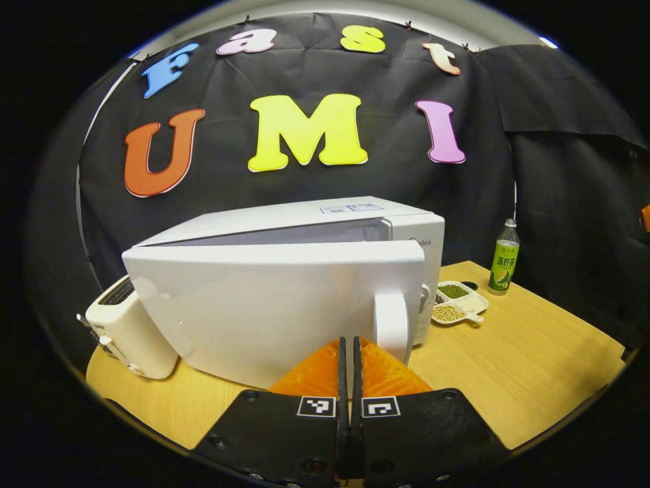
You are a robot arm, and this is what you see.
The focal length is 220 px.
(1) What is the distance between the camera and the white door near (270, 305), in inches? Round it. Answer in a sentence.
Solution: The distance between the lens and the white door near (270, 305) is 6 in.
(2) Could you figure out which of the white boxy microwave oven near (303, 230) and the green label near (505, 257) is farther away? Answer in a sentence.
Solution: Of the white boxy microwave oven near (303, 230) and the green label near (505, 257), the more remote from the camera is the green label.
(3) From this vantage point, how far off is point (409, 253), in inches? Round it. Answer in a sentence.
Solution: From the viewpoint of this photo, point (409, 253) is 5 in away.
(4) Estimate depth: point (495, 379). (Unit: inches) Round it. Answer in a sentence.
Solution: Seen from the camera, point (495, 379) lies at a depth of 7 in.
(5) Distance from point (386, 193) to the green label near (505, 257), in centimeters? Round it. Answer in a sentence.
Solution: The straight-line distance between the green label near (505, 257) and point (386, 193) is 42 cm.
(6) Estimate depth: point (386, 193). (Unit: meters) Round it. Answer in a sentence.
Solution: The range from the camera to point (386, 193) is 0.65 m.
